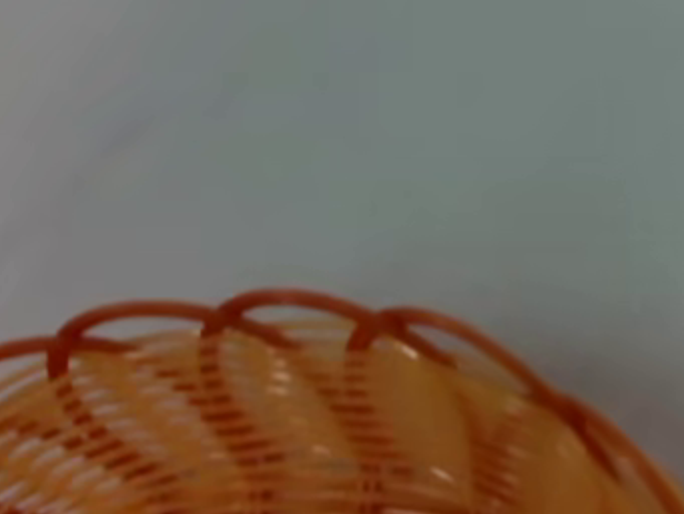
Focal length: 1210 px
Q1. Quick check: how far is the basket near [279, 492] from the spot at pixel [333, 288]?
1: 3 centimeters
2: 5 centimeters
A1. 2

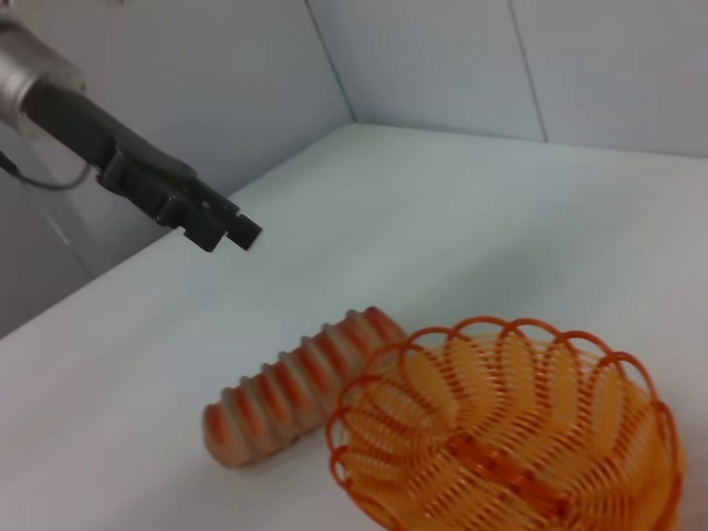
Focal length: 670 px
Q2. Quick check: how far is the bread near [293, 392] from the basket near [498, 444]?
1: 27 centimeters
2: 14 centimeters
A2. 2

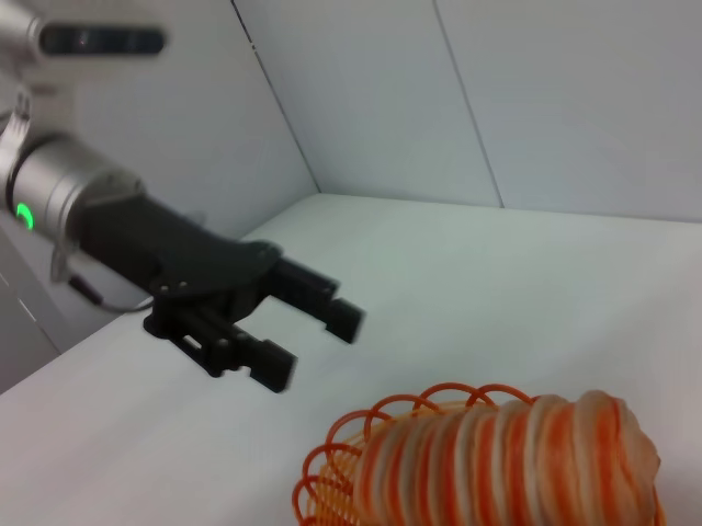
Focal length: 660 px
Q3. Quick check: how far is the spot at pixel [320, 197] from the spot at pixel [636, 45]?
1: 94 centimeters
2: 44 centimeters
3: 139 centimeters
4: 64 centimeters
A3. 4

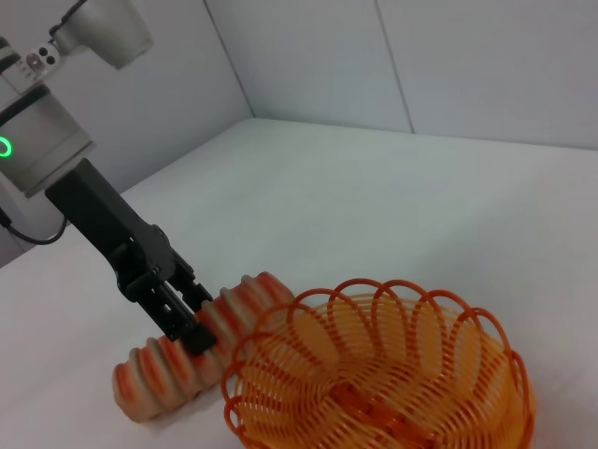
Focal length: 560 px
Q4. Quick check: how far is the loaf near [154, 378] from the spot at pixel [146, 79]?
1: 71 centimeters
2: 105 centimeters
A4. 1

